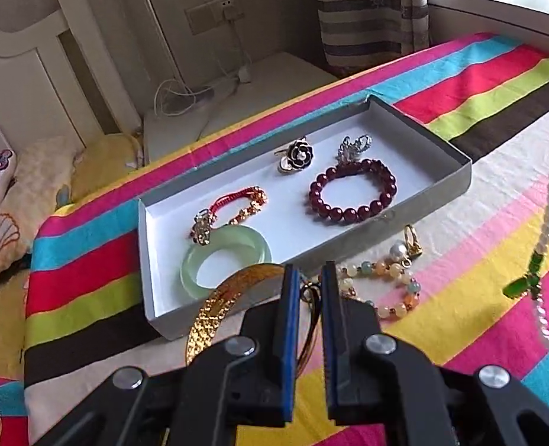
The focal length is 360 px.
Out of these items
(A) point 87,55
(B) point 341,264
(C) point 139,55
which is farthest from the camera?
(C) point 139,55

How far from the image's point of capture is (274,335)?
8.8 cm

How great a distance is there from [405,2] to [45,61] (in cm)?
98.2

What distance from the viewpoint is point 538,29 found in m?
0.416

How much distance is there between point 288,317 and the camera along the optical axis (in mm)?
94

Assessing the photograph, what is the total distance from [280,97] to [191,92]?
35.5cm

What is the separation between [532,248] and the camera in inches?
9.01

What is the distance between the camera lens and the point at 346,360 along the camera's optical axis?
0.076 metres

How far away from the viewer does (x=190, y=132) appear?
0.864 m

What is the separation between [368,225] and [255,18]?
3.311ft

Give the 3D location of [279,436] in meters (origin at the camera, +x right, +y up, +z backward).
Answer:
(0.000, -0.134, -0.201)

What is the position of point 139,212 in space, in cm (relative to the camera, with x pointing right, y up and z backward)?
(-14.0, 0.8, -36.1)

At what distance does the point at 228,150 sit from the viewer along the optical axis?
45.4cm

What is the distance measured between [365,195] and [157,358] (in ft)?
0.752

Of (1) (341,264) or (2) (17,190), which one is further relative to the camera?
(2) (17,190)

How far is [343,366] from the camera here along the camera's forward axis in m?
0.075

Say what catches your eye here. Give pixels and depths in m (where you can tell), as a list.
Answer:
- red cord bracelet (231,210)
- multicoloured bead bracelet (388,287)
- green jade bangle (226,263)
- black flower brooch (297,154): 0.368 m
- dark red bead bracelet (351,186)
- gold bangle (217,311)

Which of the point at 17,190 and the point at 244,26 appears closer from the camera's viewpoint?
the point at 17,190
